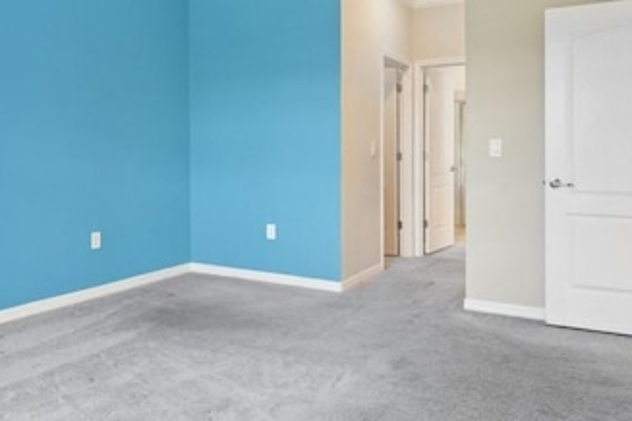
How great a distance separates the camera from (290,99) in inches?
182

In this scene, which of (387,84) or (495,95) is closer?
(495,95)

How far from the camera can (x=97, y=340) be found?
3.32 metres

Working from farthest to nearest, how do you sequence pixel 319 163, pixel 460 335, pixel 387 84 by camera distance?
1. pixel 387 84
2. pixel 319 163
3. pixel 460 335

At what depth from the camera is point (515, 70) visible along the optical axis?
150 inches

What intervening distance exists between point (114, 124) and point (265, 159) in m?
1.32

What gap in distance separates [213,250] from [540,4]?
3.39 meters

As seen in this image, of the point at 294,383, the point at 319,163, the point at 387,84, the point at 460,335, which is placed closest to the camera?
the point at 294,383

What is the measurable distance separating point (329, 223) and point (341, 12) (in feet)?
5.72

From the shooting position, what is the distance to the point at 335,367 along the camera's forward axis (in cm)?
297

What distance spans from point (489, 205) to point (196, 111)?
2791 millimetres

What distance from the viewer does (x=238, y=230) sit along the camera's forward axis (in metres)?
4.98

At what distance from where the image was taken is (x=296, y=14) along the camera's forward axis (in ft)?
14.8

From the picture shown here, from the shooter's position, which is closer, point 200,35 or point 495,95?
point 495,95

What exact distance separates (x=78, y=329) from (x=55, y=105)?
1604 mm

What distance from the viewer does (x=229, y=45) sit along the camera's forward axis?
4846mm

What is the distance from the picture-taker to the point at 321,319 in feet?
12.5

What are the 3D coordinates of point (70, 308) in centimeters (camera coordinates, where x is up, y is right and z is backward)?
(-70, -180, -397)

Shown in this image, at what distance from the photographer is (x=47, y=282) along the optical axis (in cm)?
389

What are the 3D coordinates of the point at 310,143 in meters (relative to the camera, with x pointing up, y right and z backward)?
(0.58, -0.06, -4.59)

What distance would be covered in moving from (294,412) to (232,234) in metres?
2.72

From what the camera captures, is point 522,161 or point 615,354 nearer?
point 615,354

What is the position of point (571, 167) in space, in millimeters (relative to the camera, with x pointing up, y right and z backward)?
(295, 1618, -3550)
